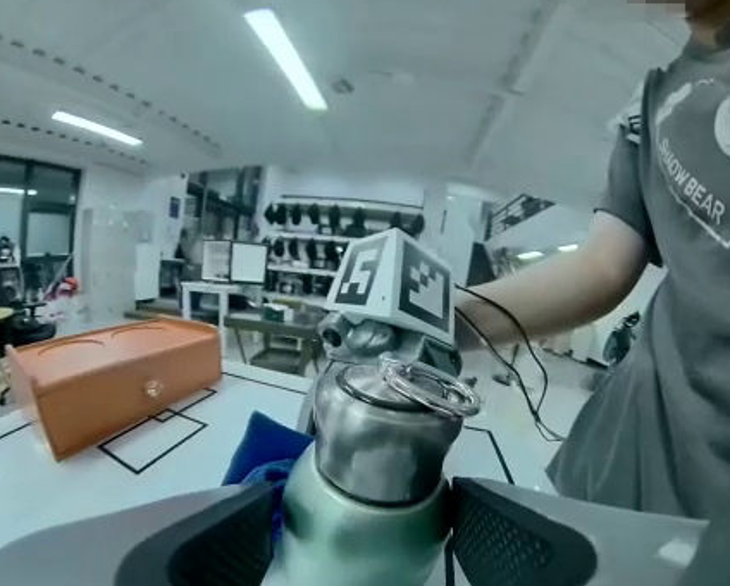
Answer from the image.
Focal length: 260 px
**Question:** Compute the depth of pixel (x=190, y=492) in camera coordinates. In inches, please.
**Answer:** 5.6 in

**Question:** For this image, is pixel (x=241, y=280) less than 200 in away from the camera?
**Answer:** yes

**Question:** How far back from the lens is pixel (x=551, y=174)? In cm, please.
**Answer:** 315.7 cm

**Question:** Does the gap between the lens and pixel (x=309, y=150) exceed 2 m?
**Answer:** yes

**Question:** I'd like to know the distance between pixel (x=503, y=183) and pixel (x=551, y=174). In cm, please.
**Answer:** 68.8 cm

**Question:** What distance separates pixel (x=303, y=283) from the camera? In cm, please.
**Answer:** 335.4 cm

